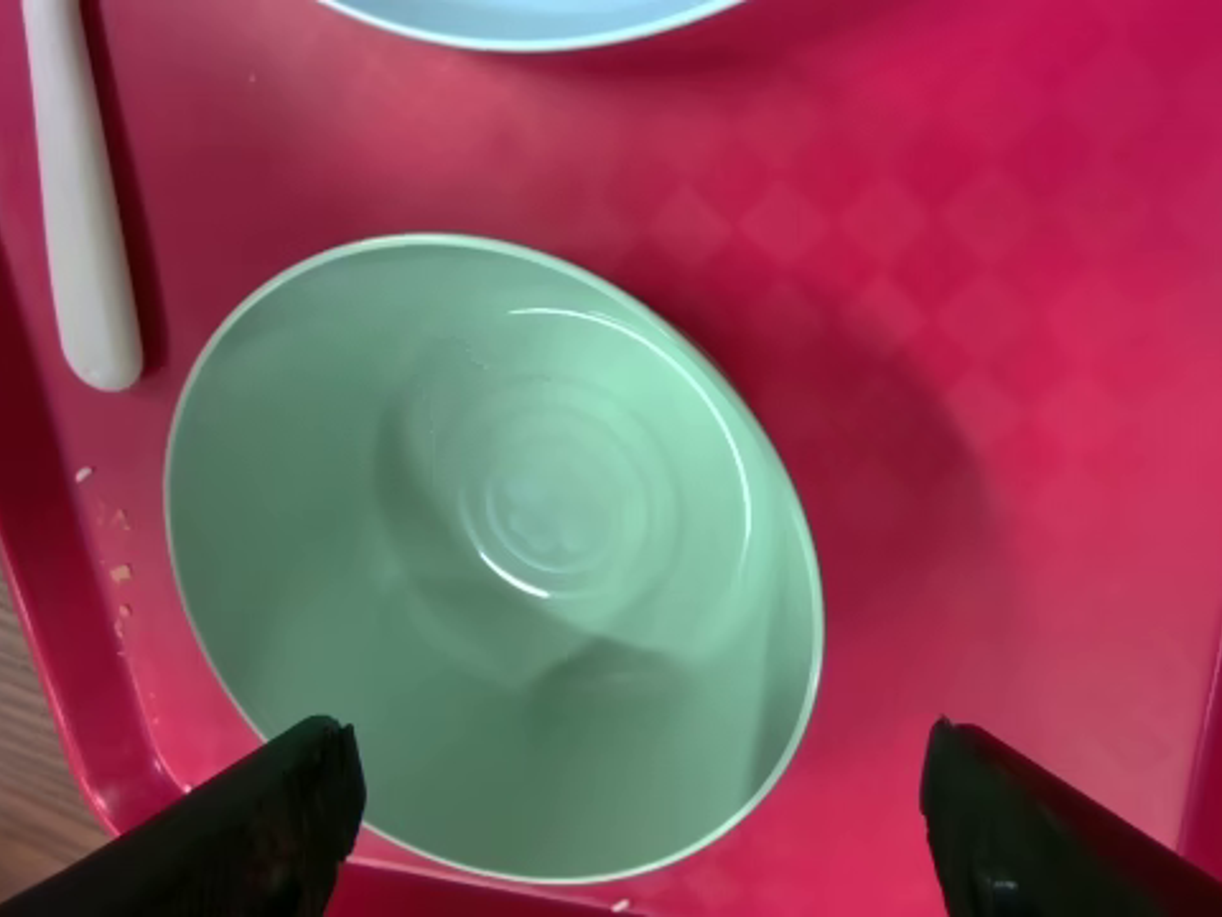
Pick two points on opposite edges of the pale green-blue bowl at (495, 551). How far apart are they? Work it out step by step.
True span ≈ 11.7 cm
Edges: (218, 328), (772, 781)
Apparent span = √((772 - 218)² + (781 - 328)²) = 716 px
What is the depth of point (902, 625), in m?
0.171
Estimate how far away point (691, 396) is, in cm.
16.6
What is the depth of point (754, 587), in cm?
16.8
